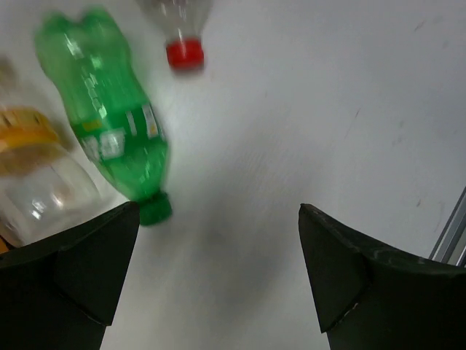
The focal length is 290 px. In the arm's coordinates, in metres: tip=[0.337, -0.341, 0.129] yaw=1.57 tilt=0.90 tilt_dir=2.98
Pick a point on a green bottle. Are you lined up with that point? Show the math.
Green bottle: pixel (103, 124)
Where the gripper would land if lowered vertically: (197, 196)
Gap right in the picture ≈ -0.068 m
Gap up in the picture ≈ 0.052 m
Picture right, in the arm's axes = (cos(yaw), sin(yaw)) = (cos(1.57), sin(1.57)) = (0.001, 1.000)
Picture up, in the arm's axes = (-sin(yaw), cos(yaw)) = (-1.000, 0.001)
Move = gap right × picture right + gap up × picture up = -0.068 × (0.001, 1.000) + 0.052 × (-1.000, 0.001) = (-0.052, -0.068) m
Target = tip + move = (0.337, -0.341) + (-0.052, -0.068) = (0.285, -0.409) m
Distance to move = √((-0.052)² + (-0.068)²) = 0.086 m
Lined up (within 0.02 m)? 0.086 ≥ 0.02, so no
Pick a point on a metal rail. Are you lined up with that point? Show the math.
Metal rail: pixel (453, 232)
Where the gripper would land if lowered vertically: (197, 196)
Gap right in the picture ≈ 0.282 m
Gap up in the picture ≈ -0.043 m
Picture right, in the arm's axes = (cos(yaw), sin(yaw)) = (cos(1.57), sin(1.57)) = (0.001, 1.000)
Picture up, in the arm's axes = (-sin(yaw), cos(yaw)) = (-1.000, 0.001)
Move = gap right × picture right + gap up × picture up = 0.282 × (0.001, 1.000) + (-0.043) × (-1.000, 0.001) = (0.043, 0.282) m
Target = tip + move = (0.337, -0.341) + (0.043, 0.282) = (0.380, -0.059) m
Distance to move = √(0.043² + 0.282²) = 0.285 m
Lined up (within 0.02 m)? 0.285 ≥ 0.02, so no
